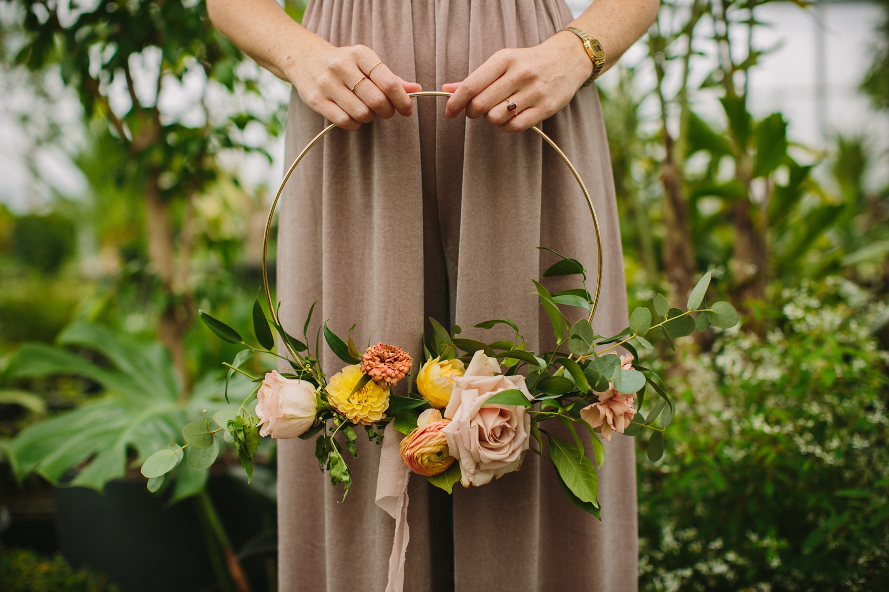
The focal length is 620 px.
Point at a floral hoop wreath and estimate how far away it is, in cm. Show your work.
Pixel: (425, 93)
Opposite edges: (268, 219), (593, 205)
Span in pixels = √((593 - 268)² + (219 - 205)²) = 325 px
Physical span ≈ 28.6 cm
Distance from the camera = focal length · physical span / span in pixels = 620 · 28.6 / 325 = 54.6 cm
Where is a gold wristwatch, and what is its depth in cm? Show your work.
Pixel: (590, 51)
Opposite edges: (576, 26), (598, 77)
Span in pixels = √((598 - 576)² + (77 - 26)²) = 56 px
Physical span ≈ 5.1 cm
Distance from the camera = focal length · physical span / span in pixels = 620 · 5.1 / 56 = 56.5 cm
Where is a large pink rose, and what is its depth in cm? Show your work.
Pixel: (486, 424)
Opposite edges: (481, 351), (488, 481)
Span in pixels = √((488 - 481)² + (481 - 351)²) = 130 px
Physical span ≈ 10.6 cm
Distance from the camera = focal length · physical span / span in pixels = 620 · 10.6 / 130 = 50.6 cm
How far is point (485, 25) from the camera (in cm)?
62.2
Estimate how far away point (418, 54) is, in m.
0.631
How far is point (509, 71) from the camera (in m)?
0.535
